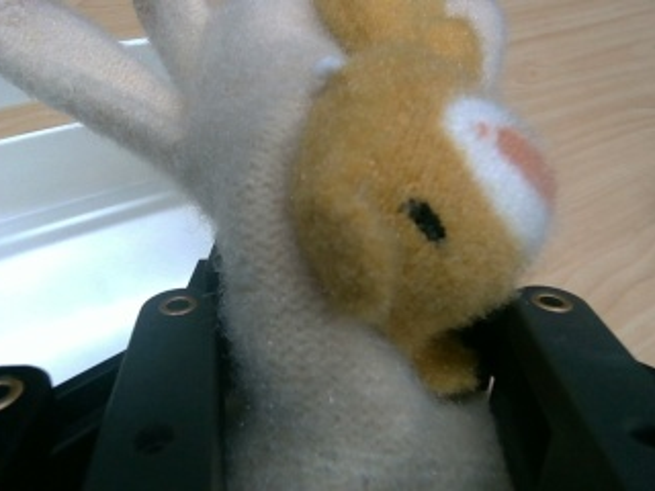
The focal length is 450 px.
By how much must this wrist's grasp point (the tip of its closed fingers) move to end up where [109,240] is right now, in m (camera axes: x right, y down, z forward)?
(-0.127, 0.002, 0.146)

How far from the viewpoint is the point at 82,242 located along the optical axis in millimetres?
249

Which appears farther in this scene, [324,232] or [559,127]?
[559,127]

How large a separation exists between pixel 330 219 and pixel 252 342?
0.023m

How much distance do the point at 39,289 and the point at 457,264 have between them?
0.797 ft

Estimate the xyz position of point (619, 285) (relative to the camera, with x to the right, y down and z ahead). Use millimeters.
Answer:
(203, 28, 317)

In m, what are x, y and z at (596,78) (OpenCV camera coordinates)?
(0.251, -0.156, 0.423)

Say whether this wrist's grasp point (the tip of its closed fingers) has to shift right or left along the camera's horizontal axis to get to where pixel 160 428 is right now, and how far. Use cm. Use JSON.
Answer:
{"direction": "left", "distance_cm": 2.0}

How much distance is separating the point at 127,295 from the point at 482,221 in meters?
0.224

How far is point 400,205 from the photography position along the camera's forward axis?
0.064 metres

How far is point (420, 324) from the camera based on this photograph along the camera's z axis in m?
0.071

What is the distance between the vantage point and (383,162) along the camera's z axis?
64 mm

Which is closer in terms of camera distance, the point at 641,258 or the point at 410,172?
the point at 410,172

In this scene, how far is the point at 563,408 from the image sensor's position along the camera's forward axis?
0.059 m

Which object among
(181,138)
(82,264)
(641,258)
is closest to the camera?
(181,138)

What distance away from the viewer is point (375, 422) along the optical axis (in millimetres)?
68

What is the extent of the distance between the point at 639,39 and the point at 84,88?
563 millimetres

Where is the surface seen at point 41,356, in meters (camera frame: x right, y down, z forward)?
(-0.146, 0.057, 0.219)

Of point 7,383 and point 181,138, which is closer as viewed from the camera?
point 7,383

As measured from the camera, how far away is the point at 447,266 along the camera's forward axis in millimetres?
65

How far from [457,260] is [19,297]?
247mm

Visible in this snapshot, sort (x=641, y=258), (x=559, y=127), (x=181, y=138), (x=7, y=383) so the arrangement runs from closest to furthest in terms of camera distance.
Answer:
(x=7, y=383)
(x=181, y=138)
(x=641, y=258)
(x=559, y=127)

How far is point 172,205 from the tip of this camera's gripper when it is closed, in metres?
0.193

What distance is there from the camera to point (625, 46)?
0.459 meters

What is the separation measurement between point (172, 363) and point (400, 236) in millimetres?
37

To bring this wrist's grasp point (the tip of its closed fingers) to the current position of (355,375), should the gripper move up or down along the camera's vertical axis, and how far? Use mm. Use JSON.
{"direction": "down", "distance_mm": 24}

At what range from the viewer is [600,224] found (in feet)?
1.117
